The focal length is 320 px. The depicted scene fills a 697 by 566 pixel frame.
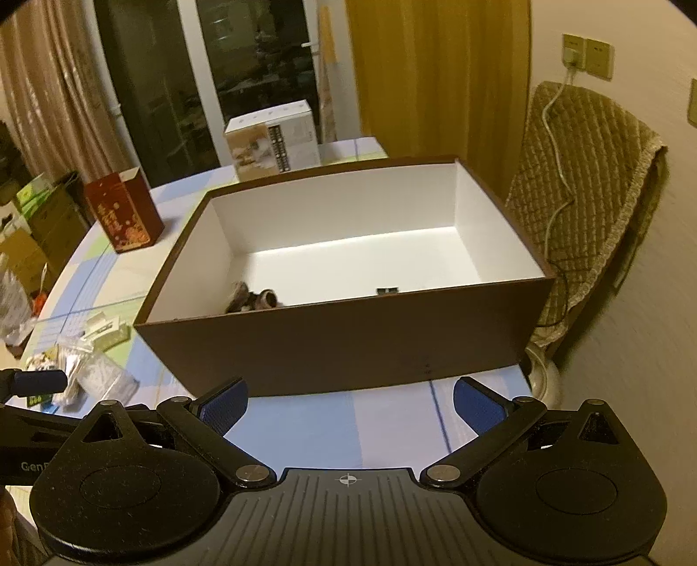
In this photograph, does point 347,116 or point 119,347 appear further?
point 347,116

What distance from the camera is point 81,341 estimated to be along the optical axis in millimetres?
349

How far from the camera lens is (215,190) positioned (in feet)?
1.35

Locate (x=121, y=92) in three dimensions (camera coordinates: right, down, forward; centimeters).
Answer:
(-137.0, -127.7, 132.0)

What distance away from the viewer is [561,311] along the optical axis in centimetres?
66.5

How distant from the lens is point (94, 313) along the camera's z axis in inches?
17.76

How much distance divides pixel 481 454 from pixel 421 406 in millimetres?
239

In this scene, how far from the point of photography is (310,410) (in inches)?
11.88

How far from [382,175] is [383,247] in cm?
10.2

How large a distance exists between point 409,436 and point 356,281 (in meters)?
0.21

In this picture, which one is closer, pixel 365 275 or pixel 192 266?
pixel 192 266

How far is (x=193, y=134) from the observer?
5.402 ft

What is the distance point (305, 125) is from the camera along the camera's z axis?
597 mm

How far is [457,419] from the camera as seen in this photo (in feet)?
0.90

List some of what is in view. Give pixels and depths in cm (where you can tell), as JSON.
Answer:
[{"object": "small dark packet", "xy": [387, 290]}, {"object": "quilted cover", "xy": [584, 196], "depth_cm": 56.0}, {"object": "white printed carton", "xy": [272, 139], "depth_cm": 60.5}, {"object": "red carton", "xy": [124, 213], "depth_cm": 50.0}, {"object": "flat white pack", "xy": [107, 329], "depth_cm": 38.2}]

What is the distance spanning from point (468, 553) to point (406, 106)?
0.90 metres

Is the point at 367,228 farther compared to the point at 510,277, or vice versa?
the point at 367,228

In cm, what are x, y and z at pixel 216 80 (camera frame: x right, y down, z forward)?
(-71.7, -122.2, 139.1)
